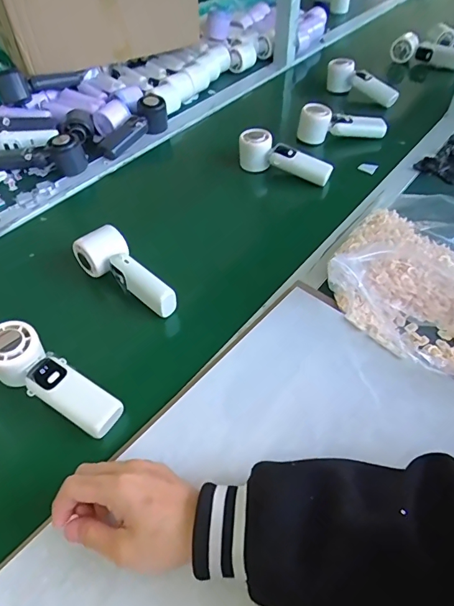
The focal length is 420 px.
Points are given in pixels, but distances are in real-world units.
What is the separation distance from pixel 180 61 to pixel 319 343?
798 millimetres

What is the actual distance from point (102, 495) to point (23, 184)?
592 millimetres

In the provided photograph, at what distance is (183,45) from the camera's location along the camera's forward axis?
3.244 feet

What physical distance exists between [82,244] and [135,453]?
11.17 inches

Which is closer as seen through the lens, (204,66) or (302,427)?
(302,427)

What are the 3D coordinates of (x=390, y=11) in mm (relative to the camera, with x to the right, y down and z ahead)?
(567, -1008, 1467)

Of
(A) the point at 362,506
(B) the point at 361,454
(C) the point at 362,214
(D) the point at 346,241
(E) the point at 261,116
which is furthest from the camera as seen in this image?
(E) the point at 261,116

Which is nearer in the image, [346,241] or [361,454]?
[361,454]

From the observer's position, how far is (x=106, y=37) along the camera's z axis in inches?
34.81

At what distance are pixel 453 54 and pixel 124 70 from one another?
0.776 meters

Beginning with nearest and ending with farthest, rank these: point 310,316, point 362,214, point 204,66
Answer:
1. point 310,316
2. point 362,214
3. point 204,66

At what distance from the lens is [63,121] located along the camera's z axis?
800 millimetres

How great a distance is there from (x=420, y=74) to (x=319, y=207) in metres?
0.611

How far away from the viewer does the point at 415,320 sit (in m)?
0.521

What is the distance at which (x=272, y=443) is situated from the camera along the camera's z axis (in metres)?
0.418

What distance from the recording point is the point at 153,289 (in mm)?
526

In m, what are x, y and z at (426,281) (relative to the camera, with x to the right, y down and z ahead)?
(0.249, -0.027, 0.531)

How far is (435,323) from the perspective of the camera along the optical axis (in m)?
0.522

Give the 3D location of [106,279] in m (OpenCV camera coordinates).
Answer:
(-0.166, -0.033, 0.584)

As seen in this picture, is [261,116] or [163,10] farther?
[261,116]

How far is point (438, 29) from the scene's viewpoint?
1.135 metres

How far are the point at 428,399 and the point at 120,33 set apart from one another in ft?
3.005

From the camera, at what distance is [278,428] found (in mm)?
428
